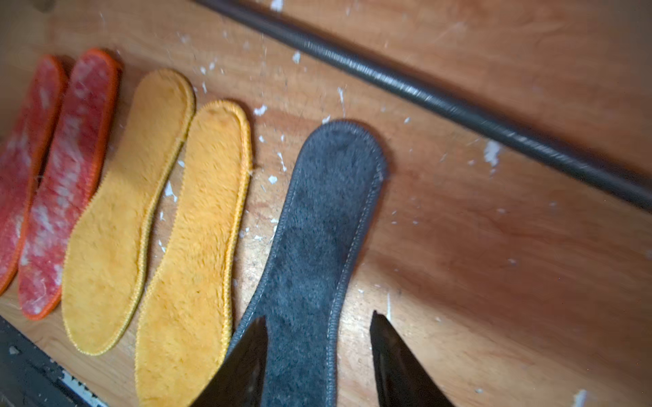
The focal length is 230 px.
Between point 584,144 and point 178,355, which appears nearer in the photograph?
point 584,144

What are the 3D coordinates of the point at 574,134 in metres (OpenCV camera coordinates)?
(0.143, -0.033, 0.128)

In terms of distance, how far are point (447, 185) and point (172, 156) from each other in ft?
0.683

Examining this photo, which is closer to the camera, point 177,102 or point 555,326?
point 555,326

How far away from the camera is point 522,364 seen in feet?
0.428

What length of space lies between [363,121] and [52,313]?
334mm

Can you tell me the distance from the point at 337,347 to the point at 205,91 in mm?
206

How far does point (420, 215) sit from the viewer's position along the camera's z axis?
14.5cm

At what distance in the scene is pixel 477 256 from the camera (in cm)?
13.7

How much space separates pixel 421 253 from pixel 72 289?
293 mm

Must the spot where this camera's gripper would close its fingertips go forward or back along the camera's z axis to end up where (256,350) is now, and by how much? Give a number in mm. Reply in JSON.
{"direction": "back", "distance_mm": 18}

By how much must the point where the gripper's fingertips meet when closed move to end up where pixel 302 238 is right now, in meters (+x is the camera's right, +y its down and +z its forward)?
(-0.013, -0.025, 0.065)

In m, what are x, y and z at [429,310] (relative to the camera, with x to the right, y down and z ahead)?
(0.069, 0.066, 0.143)

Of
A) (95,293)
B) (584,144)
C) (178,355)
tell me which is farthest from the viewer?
(95,293)

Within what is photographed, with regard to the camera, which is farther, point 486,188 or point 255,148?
point 255,148

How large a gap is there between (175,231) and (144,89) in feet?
0.378

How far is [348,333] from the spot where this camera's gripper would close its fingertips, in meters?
0.071

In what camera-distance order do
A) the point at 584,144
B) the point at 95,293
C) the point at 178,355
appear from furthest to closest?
the point at 95,293 → the point at 178,355 → the point at 584,144

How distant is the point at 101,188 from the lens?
20.1cm

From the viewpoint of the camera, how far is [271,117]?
6.71 inches

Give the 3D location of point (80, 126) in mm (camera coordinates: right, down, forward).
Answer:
(-218, -61, 208)

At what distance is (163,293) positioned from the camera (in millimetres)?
184

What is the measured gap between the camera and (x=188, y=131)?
0.188 metres

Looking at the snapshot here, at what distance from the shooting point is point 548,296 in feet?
0.421

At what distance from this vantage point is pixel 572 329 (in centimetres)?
12.6

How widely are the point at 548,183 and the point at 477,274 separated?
6.2 cm

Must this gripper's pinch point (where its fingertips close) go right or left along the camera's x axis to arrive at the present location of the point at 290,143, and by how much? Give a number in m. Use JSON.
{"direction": "left", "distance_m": 0.022}
